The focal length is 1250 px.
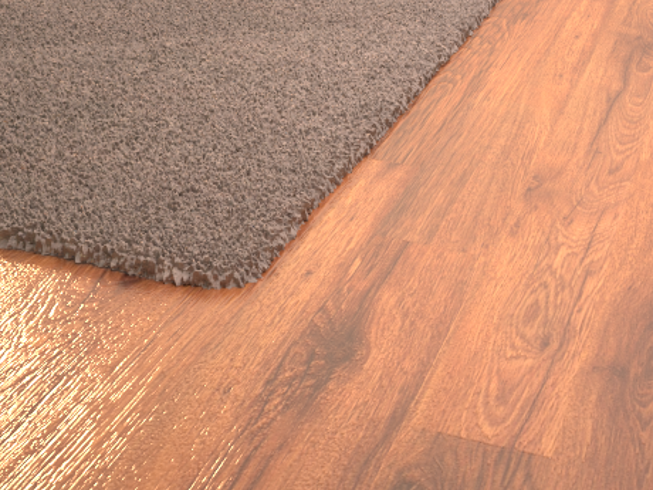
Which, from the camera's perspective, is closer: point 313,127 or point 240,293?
point 240,293

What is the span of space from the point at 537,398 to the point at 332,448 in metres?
0.20

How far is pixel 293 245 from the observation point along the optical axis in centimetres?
130

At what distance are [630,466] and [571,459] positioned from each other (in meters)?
0.05

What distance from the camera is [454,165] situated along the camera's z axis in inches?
60.3

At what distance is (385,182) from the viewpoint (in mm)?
1470

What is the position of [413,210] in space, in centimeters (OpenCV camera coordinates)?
(10, -4, 140)

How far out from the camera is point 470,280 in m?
1.26

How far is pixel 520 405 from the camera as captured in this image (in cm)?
105

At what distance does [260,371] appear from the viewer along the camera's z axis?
3.54ft

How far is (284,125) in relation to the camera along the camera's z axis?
156 centimetres

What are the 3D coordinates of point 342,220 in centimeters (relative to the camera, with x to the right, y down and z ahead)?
(2, -3, 137)

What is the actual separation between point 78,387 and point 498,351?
370mm

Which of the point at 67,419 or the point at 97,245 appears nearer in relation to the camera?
the point at 67,419

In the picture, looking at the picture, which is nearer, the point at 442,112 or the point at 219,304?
the point at 219,304

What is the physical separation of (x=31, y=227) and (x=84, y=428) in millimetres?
328

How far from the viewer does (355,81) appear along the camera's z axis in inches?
67.7

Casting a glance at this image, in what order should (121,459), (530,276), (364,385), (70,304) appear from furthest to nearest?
(530,276)
(70,304)
(364,385)
(121,459)

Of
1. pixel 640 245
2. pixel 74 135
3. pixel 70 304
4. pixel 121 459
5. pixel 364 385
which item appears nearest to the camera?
pixel 121 459

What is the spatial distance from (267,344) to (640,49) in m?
1.17

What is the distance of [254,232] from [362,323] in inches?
6.9

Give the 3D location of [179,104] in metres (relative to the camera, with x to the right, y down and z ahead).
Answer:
(-0.18, -0.17, 1.59)

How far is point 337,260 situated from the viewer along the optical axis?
1279 mm
